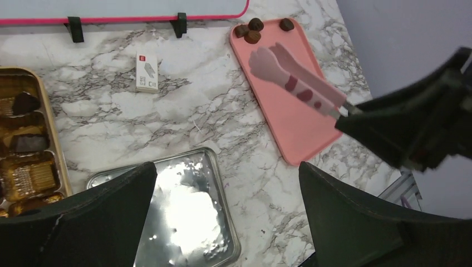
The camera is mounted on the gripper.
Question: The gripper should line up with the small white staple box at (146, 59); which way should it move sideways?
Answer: Left

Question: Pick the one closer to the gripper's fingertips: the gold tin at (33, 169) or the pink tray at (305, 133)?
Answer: The gold tin

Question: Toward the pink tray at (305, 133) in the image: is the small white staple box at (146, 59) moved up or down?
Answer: Down

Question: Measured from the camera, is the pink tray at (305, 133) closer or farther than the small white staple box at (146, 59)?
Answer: Farther

